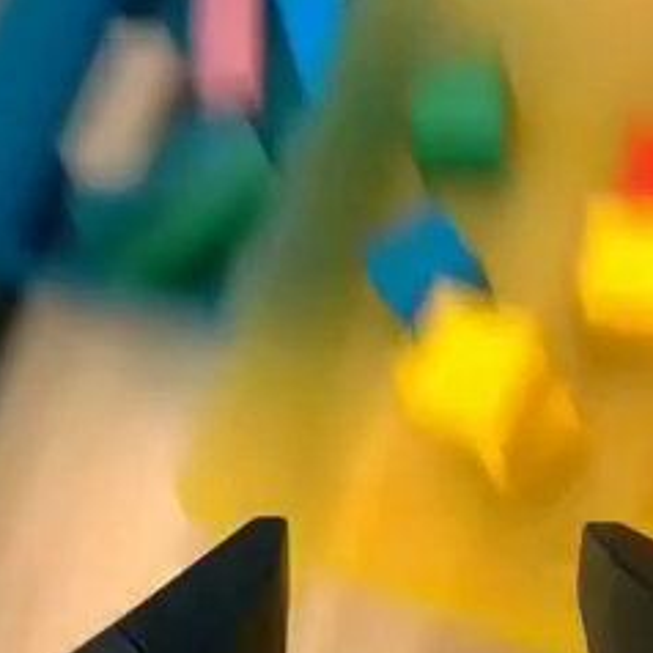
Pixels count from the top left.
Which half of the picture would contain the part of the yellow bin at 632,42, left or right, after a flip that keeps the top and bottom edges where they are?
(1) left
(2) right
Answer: 1
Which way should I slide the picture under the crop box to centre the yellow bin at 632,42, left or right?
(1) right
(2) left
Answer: 2
